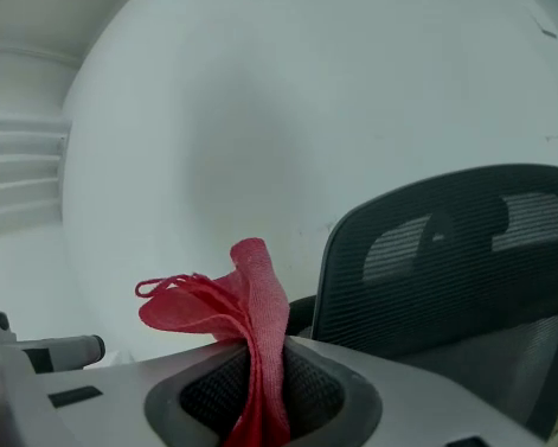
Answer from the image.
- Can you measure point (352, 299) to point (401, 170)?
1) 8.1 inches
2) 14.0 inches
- 1)
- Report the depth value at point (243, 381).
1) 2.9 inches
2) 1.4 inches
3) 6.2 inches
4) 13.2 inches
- 1)
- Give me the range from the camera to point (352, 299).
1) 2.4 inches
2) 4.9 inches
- 2)
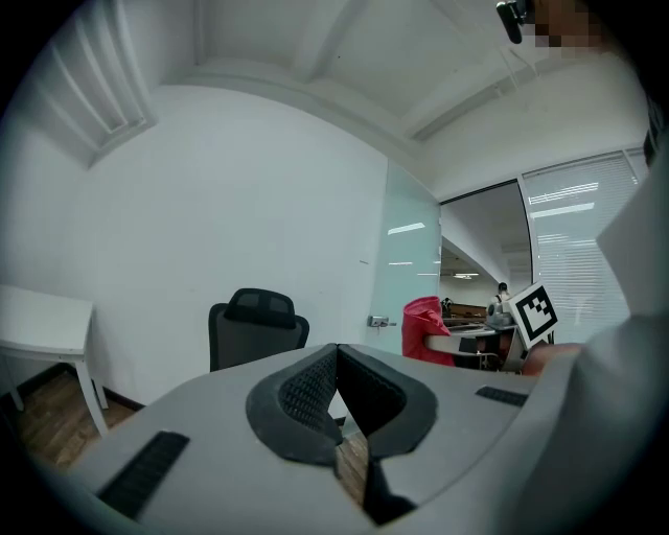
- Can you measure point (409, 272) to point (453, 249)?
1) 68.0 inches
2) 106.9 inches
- 1)
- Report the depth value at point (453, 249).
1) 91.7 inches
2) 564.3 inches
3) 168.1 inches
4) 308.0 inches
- 1)
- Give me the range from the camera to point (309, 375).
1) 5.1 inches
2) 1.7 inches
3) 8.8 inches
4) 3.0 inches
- 4)
